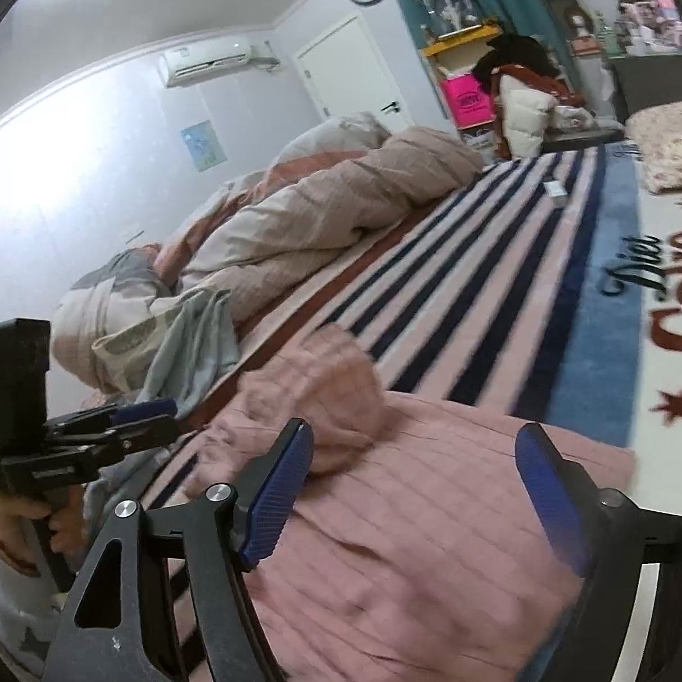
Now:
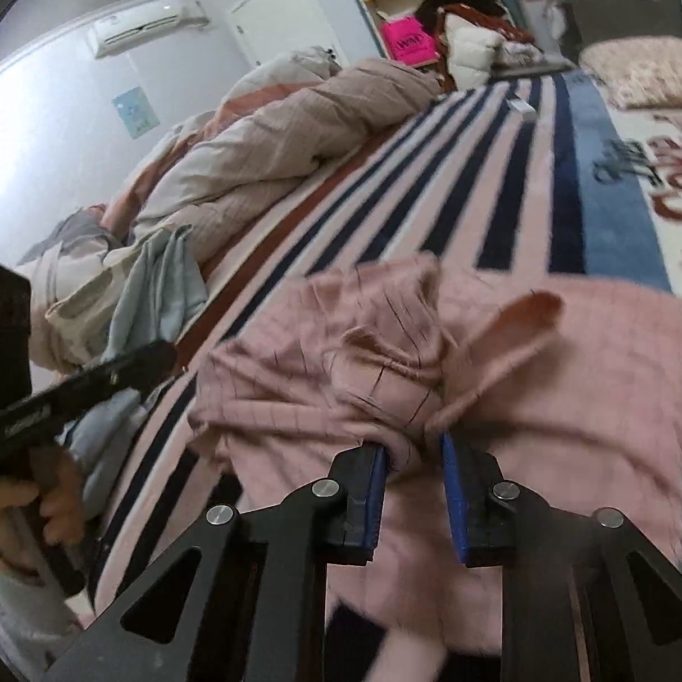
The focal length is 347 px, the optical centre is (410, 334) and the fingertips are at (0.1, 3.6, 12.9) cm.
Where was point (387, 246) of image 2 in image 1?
[390, 347]
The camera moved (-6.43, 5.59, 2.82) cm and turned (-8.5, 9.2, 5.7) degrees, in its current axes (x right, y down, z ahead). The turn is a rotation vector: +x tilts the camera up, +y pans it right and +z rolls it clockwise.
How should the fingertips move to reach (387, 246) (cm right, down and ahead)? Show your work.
Match in image 1: (390, 347)
Lens distortion: small
With the camera's turn undone = (390, 347) rotated by (8.5, -9.2, -5.7) degrees = (332, 300)
Parallax in x = 332 - 387 = -55 px
Pixels from centre = 332 - 410 = -78 px
Depth = (focal length · move right - pixels from centre · move ahead) / parallax = (347 · (-6.43) - (-78) · 2.82) / (-55) = (-2231.21 - (-219.96)) / (-55) = -2011.25 / (-55) = 36.6 cm
Right of the camera ≈ -2.4 cm
Down from the camera ≈ -9.6 cm
Offset = (right, down, depth) - fingertips = (-2.4, -9.6, 36.6) - (0.1, 3.6, 12.9) = (-2.5, -13.2, 23.7) cm
If I closed now, would that point be between the fingertips? no
